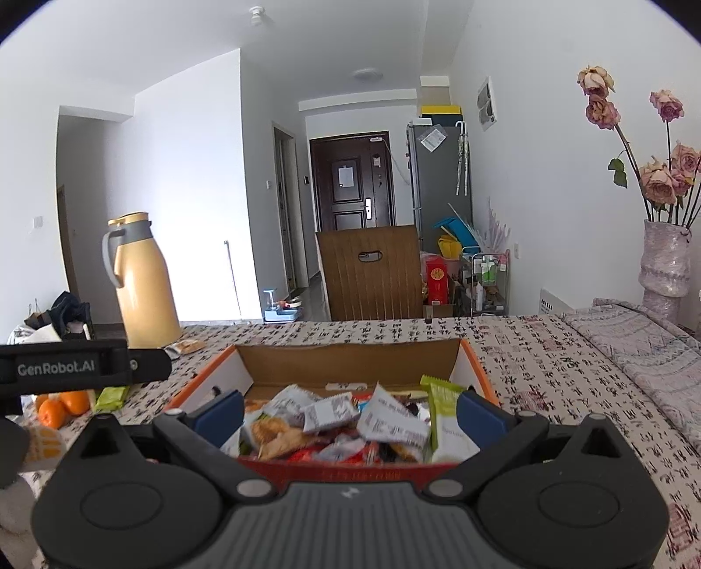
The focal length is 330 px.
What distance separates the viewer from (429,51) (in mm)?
2321

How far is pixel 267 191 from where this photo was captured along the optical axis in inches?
121.47

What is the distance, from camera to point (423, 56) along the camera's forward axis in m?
2.45

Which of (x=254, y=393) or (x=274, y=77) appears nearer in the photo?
(x=254, y=393)

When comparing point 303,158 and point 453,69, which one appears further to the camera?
point 303,158

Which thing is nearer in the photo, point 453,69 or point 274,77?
point 453,69

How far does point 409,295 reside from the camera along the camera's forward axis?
49.76 inches

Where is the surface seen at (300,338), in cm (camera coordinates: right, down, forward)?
(-10.3, 4.5, 65.1)

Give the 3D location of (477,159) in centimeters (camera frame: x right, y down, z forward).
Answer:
(105.8, -132.2, 236.5)

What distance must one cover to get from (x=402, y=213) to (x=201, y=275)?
9.800 feet

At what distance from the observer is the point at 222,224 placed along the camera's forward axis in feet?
8.87

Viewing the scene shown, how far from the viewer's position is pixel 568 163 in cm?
99.0

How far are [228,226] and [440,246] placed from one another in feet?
6.11

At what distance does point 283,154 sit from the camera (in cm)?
373.2

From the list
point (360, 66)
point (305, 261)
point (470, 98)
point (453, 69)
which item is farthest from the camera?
point (305, 261)

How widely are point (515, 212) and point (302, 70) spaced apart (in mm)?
2888

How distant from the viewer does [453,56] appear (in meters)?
2.36

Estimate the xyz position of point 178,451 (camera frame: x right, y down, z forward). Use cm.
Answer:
(-4.2, 3.3, 6.6)

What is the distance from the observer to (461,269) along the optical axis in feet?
7.53

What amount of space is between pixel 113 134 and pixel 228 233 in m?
2.05

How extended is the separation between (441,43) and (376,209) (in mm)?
2722

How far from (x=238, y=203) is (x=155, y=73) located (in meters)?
1.78

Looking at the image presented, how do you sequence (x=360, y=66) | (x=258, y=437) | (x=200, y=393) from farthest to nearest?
(x=360, y=66)
(x=200, y=393)
(x=258, y=437)
